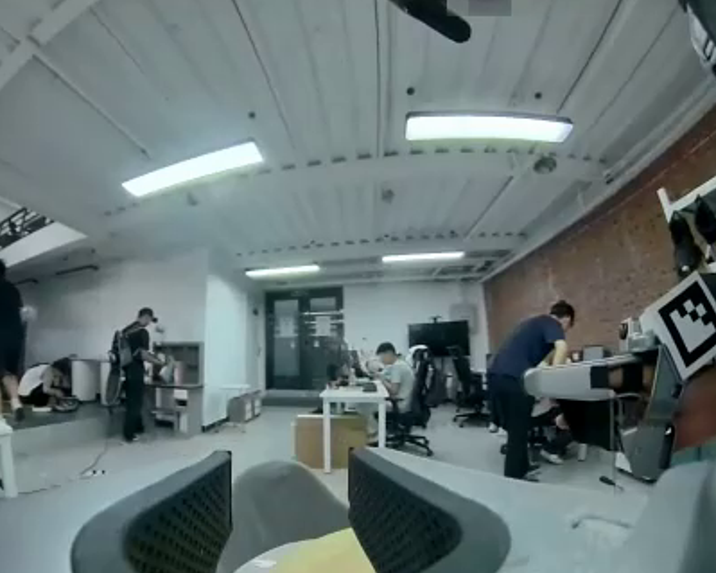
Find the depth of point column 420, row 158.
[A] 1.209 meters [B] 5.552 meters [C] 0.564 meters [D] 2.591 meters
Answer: D
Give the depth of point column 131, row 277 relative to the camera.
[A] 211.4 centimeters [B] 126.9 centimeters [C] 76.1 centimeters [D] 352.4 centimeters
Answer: D
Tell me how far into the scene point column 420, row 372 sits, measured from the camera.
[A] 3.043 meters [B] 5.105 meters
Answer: A
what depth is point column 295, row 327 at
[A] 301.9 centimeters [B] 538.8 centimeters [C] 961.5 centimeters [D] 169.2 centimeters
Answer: B
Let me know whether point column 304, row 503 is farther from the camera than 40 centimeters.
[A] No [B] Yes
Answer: B
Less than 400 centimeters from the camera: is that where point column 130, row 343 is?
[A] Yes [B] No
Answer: A
